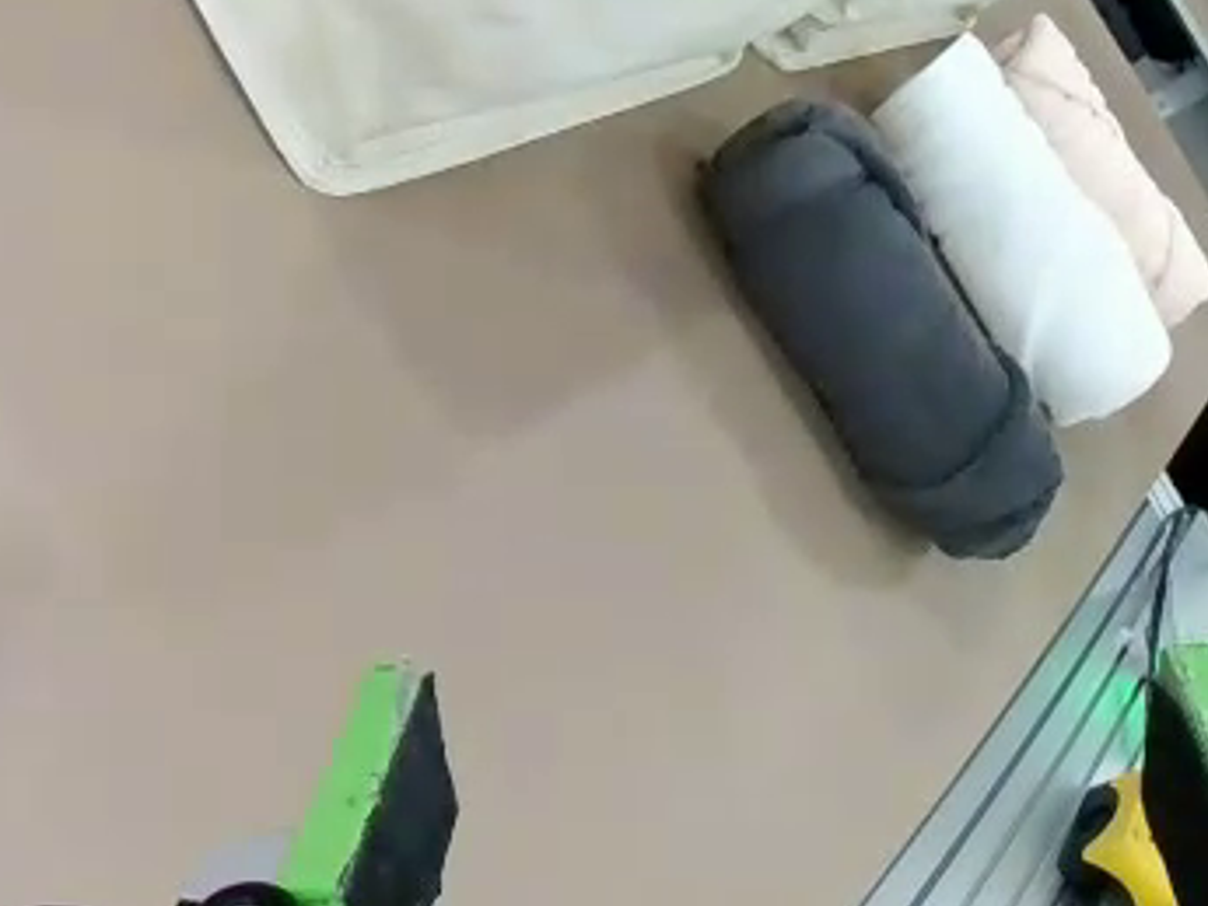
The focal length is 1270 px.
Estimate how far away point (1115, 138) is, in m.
0.795
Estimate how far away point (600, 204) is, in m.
0.503
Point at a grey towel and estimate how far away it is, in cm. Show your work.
Pixel: (884, 323)
Edges: (750, 125), (1014, 546)
Apparent span = √((1014 - 750)² + (546 - 125)²) = 497 px
Actual span ≈ 20.7 cm
Distance = focal length × actual span / apparent span = 1270 × 20.7 / 497 = 52.9 cm
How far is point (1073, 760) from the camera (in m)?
0.822
